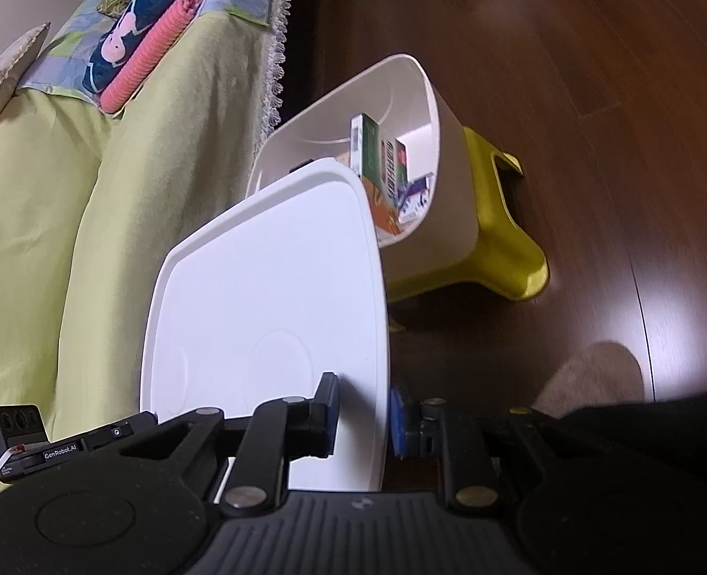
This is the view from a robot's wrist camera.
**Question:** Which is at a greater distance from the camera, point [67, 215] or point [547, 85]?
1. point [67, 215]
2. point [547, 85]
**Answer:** 1. point [67, 215]

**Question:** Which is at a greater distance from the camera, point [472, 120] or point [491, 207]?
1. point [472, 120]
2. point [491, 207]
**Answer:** 1. point [472, 120]

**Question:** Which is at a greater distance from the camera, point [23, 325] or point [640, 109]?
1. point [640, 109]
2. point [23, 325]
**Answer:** 2. point [23, 325]

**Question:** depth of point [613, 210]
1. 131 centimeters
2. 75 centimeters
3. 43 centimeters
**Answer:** 3. 43 centimeters

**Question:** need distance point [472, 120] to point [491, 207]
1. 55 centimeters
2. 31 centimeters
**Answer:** 2. 31 centimeters

